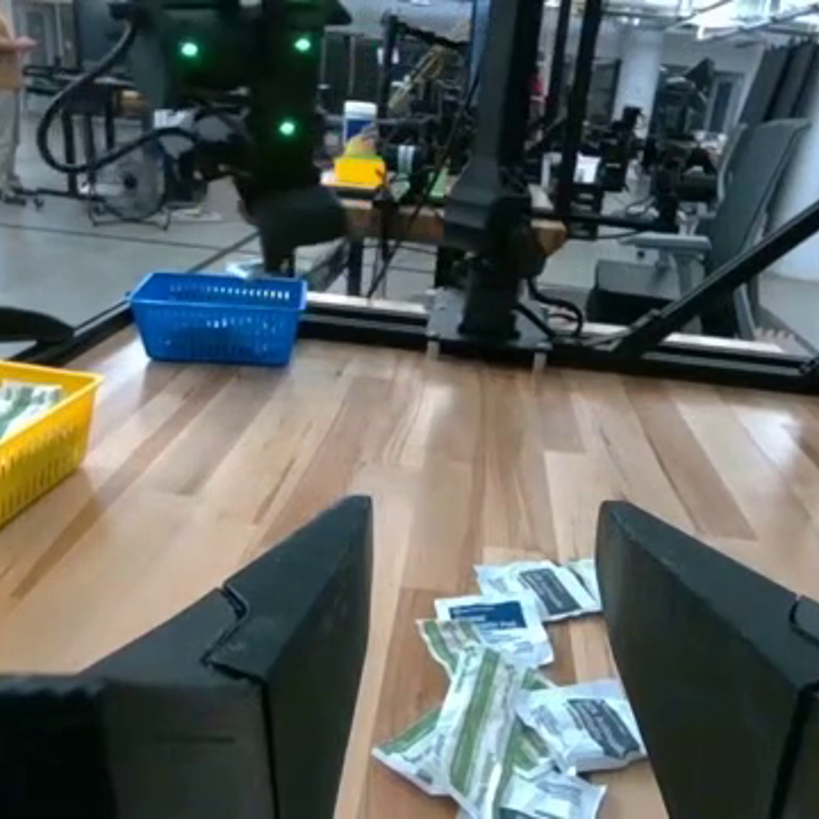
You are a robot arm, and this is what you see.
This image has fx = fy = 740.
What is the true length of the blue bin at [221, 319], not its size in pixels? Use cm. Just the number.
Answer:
14.0
